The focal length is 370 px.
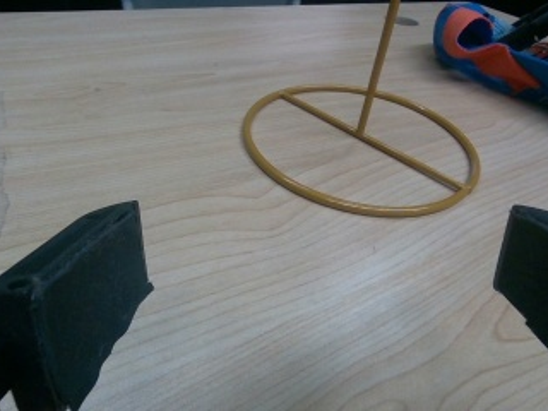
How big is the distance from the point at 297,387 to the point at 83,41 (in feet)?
1.169

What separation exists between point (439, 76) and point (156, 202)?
0.313 meters

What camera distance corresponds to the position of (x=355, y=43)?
0.419 metres

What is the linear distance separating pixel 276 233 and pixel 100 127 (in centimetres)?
14.2

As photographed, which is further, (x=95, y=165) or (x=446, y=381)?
(x=95, y=165)

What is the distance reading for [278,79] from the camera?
1.059 ft

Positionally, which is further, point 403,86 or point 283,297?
point 403,86

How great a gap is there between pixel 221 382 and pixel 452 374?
0.084 m

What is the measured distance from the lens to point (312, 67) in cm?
35.1

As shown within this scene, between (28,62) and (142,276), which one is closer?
(142,276)

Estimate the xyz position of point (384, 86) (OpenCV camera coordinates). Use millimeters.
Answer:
(100, -107, 332)

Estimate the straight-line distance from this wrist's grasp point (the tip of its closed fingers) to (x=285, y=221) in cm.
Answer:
7.6

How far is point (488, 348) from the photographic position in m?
0.143

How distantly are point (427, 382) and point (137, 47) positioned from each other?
354 mm

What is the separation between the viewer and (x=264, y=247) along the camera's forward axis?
17.5cm

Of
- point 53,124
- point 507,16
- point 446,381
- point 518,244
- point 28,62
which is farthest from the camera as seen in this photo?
point 507,16

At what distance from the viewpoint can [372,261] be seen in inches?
6.82

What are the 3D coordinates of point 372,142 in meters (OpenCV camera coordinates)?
(0.067, -0.042, 0.251)

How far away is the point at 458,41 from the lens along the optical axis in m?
0.353

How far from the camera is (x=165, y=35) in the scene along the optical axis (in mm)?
379

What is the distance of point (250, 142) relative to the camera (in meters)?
0.235

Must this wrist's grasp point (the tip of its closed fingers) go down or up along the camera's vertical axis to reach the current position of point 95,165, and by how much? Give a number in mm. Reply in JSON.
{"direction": "up", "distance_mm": 30}

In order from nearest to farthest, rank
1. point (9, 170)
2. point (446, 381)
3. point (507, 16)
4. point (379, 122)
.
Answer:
point (446, 381)
point (9, 170)
point (379, 122)
point (507, 16)

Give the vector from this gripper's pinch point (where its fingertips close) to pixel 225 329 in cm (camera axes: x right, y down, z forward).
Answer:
(-3.2, 3.9, 2.8)

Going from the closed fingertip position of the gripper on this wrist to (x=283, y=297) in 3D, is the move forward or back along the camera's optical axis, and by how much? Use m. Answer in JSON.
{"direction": "forward", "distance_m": 0.042}

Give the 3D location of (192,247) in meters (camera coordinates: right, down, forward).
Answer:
(-0.037, 0.019, 0.171)

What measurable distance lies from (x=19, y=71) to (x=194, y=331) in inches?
10.65
